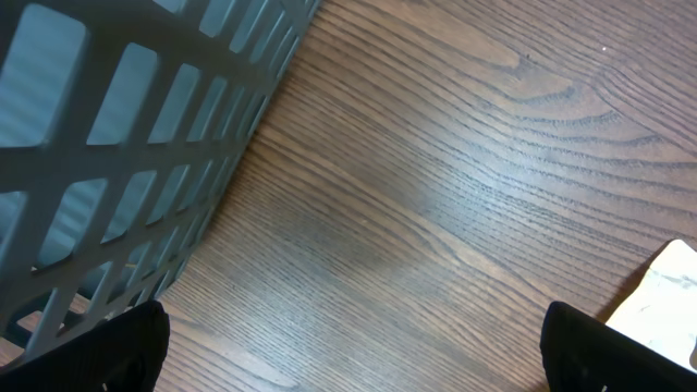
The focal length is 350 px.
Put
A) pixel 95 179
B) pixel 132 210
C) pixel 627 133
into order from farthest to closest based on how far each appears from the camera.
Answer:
pixel 627 133
pixel 132 210
pixel 95 179

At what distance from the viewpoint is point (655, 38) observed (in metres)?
0.219

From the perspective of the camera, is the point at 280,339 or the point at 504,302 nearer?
the point at 504,302

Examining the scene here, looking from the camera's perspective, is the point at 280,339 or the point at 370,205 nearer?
the point at 370,205

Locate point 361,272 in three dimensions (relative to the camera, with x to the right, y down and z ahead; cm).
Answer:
(0.7, 5.5, 25.6)

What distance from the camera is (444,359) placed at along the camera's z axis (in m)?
0.259

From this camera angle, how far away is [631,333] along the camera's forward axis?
238 millimetres

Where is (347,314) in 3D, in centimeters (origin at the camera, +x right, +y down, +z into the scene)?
(-0.2, 8.7, 26.2)

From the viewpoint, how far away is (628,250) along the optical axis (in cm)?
23.6

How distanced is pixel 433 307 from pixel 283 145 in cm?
15.8

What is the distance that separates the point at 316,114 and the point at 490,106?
0.117 meters

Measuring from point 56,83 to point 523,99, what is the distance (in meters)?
0.329

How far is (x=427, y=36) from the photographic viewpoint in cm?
23.1

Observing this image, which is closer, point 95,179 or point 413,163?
point 95,179

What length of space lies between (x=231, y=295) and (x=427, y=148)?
0.182 m

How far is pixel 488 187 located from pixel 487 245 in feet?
0.132

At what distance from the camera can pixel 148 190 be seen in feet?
0.409

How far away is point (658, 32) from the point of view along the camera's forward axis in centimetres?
21.8

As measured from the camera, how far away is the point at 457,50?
0.231m

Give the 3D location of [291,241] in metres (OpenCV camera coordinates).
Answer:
(-0.043, 0.032, 0.259)

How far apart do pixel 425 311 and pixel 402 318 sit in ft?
0.057

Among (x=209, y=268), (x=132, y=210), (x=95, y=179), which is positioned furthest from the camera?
(x=209, y=268)

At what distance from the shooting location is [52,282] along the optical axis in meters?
0.100
